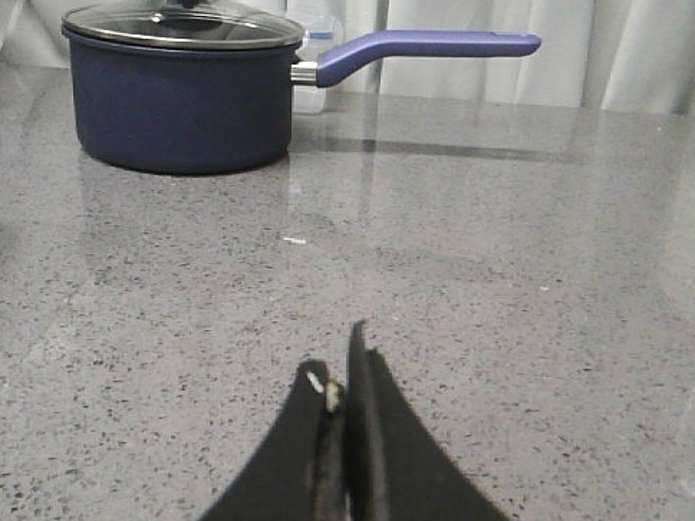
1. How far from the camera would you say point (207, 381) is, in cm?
~26.8 cm.
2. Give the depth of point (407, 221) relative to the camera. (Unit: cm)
~42.2 cm.
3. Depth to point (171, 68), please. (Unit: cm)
~45.0 cm.
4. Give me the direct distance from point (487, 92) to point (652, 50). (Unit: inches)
~6.6 in.
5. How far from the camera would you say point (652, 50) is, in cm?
~71.8 cm.
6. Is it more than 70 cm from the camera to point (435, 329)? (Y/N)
N.
